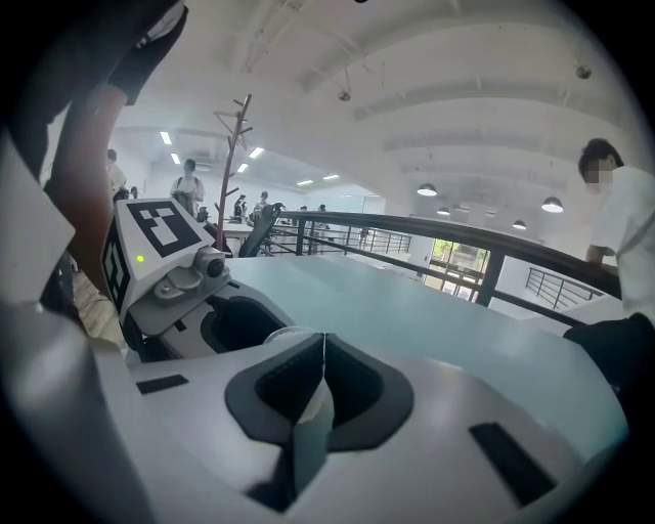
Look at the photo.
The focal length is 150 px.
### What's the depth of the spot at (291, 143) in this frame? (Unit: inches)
110.7 in

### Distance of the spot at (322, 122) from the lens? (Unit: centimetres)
272.3 cm

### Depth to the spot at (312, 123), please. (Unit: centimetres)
265.5 cm

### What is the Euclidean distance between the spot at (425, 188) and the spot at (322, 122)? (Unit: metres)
2.882 m

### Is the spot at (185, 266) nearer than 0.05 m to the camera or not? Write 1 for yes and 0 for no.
0

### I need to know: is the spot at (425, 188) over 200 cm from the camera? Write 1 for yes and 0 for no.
1

